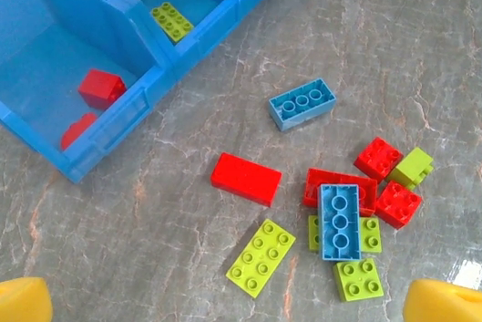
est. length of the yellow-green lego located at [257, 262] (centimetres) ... 6.3
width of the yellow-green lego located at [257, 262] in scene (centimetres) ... 3.1
